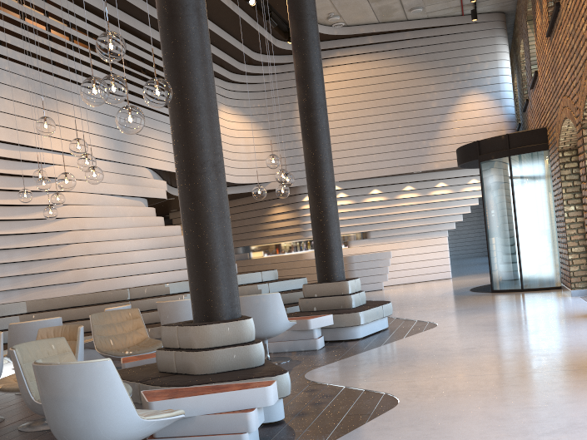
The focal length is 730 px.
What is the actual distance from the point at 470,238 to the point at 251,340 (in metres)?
29.8

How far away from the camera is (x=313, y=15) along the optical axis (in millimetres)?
9897

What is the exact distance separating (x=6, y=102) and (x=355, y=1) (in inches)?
346

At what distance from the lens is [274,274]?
11697 mm

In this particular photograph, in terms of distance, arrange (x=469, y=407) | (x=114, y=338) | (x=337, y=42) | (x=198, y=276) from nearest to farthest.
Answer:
(x=469, y=407) < (x=198, y=276) < (x=114, y=338) < (x=337, y=42)

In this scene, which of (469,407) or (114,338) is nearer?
(469,407)

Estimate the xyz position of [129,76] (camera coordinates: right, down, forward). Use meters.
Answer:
(-2.75, -2.40, 12.41)

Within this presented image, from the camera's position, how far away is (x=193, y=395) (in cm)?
435

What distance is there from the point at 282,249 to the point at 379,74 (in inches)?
199

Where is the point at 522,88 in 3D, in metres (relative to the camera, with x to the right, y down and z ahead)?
(5.44, -3.10, 18.24)

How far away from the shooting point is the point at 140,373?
5.61 meters

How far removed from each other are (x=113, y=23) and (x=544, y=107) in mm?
7366

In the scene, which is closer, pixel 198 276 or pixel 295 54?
pixel 198 276

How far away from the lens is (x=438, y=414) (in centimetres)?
474

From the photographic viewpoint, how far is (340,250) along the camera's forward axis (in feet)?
32.1

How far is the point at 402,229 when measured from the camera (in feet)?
62.4

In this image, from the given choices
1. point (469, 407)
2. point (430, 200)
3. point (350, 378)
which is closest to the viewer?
point (469, 407)

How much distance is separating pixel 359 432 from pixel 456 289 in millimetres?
11367

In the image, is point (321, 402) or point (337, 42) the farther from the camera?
point (337, 42)

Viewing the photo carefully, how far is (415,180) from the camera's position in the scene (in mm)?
18363

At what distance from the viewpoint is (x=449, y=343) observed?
781 centimetres

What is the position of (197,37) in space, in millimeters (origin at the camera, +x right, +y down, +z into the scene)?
(-712, -1341, 5542)

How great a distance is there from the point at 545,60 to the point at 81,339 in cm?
917
